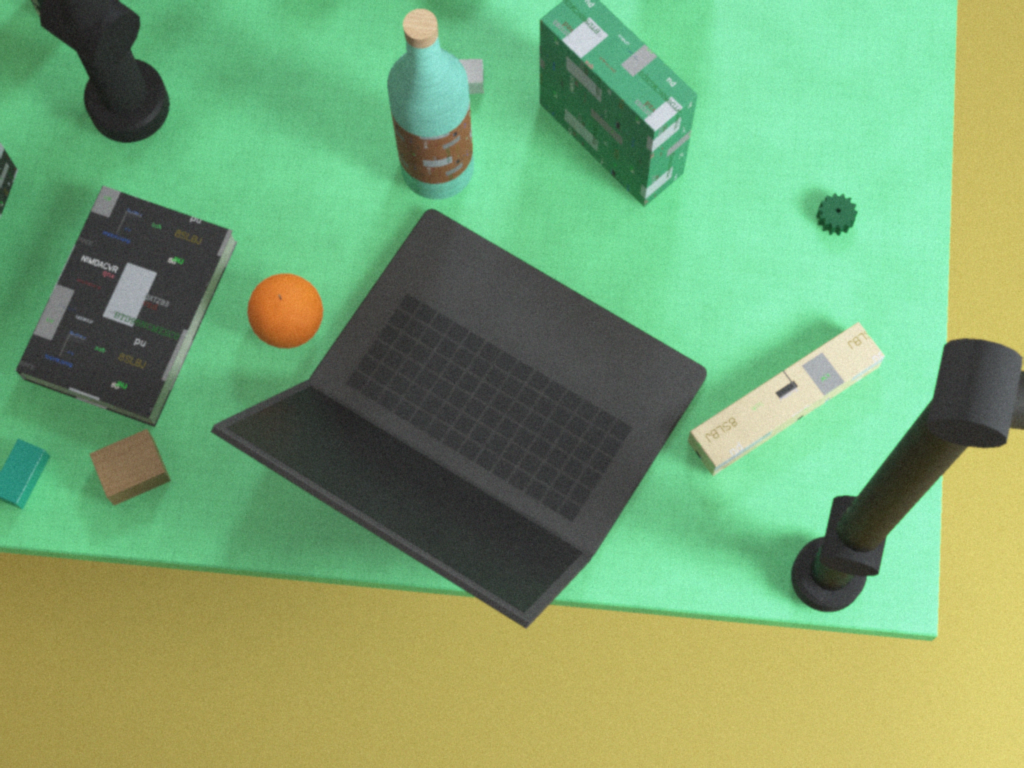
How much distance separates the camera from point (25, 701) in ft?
8.724

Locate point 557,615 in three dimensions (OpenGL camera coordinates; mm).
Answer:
(65, -329, -2686)

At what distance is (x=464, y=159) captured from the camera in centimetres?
188.0

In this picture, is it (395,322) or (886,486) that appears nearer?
(886,486)

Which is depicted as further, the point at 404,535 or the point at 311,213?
the point at 311,213

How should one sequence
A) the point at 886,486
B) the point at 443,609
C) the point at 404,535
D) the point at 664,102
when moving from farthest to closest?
the point at 443,609, the point at 664,102, the point at 404,535, the point at 886,486

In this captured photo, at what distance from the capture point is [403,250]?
1.908m

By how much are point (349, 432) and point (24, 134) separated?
495mm

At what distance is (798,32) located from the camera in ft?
6.529

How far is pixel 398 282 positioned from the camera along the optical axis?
1898 millimetres

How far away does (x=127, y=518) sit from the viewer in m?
1.840

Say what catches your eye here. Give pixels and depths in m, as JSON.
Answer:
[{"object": "box", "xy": [785, 398], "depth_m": 1.831}, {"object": "laptop", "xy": [477, 418], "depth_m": 1.853}]

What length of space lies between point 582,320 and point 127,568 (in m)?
1.089

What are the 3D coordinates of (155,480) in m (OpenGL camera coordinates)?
(-0.344, -0.093, -1.829)

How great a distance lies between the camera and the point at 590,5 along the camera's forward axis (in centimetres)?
179.9

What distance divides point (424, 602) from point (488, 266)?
0.907m

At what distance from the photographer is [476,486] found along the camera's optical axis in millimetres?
1826

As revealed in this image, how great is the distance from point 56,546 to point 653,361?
0.609 metres
